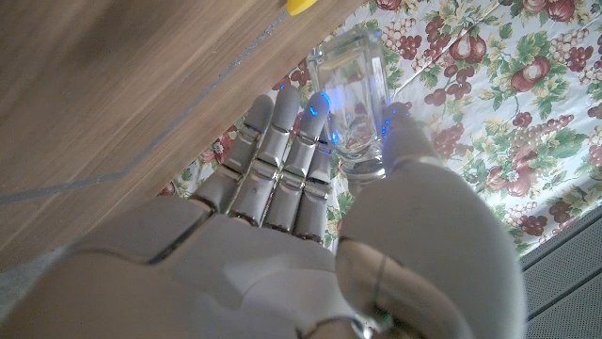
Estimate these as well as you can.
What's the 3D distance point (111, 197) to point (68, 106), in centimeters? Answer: about 29.1 cm
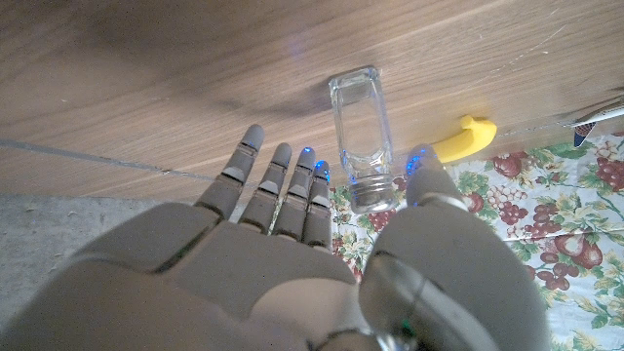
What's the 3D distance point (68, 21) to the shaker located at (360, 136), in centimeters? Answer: about 16.3 cm
